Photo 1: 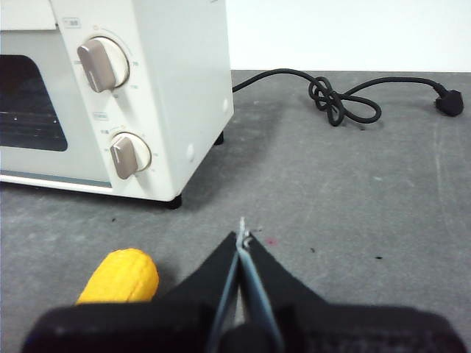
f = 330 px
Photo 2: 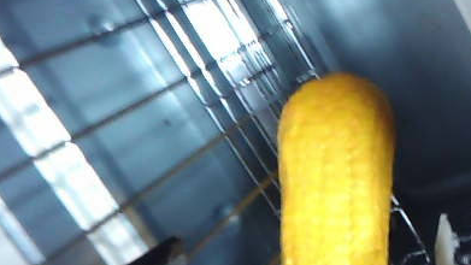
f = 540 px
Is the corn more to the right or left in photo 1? left
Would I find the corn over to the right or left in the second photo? right
